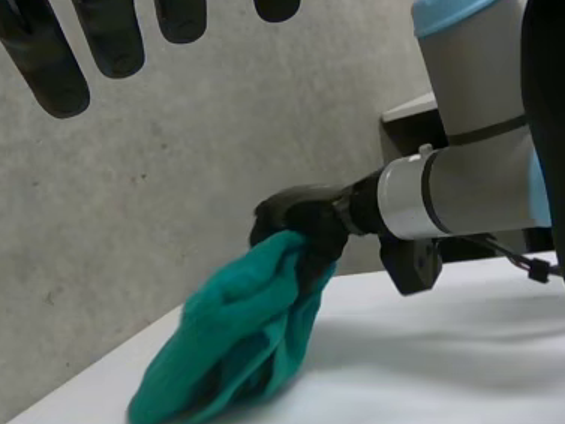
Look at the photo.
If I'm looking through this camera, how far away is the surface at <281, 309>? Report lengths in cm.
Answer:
49
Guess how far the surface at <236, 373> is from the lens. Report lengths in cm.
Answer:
49
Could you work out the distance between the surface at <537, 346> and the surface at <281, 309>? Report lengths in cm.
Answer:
21
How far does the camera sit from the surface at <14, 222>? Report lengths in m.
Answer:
0.73
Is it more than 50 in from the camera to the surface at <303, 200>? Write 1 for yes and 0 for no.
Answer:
0
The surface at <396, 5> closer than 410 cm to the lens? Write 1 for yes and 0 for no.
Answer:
1
